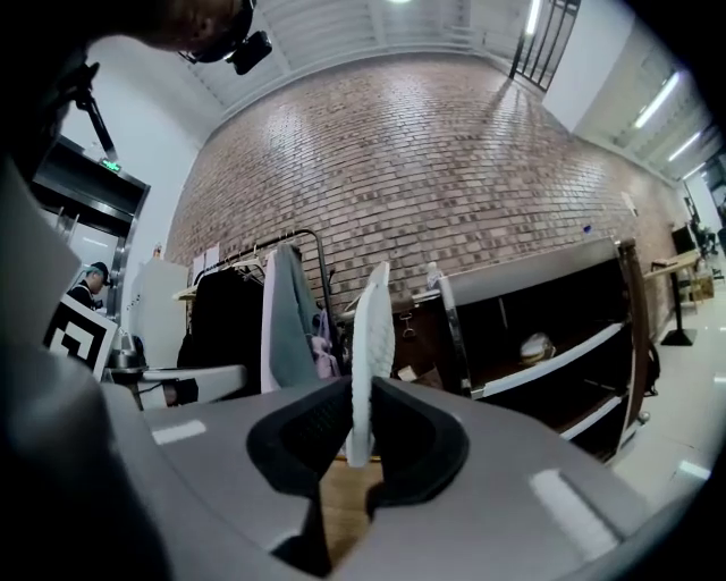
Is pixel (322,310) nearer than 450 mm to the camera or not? No.
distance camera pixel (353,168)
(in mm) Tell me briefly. Maybe 1066 mm.
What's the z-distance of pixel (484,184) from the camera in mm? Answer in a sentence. Pixel (484,184) sits about 874 mm away.
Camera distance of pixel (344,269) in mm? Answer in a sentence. The depth is 948 mm.
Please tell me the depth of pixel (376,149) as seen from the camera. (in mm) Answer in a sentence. Pixel (376,149) sits about 1067 mm away.
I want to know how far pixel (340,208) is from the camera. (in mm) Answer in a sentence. The depth is 1021 mm.
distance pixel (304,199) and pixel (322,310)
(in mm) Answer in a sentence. It's about 866 mm.
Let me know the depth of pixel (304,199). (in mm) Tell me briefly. Maybe 1092 mm.
